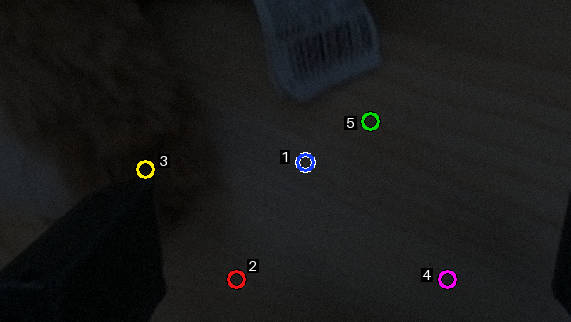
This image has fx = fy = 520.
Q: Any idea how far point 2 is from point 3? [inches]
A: 1.5
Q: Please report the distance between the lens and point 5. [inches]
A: 6.1
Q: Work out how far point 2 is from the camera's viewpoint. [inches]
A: 5.4
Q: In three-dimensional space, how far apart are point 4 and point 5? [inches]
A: 2.0
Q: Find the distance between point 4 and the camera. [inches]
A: 5.1
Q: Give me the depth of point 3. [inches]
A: 4.9
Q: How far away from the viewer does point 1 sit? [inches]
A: 6.0
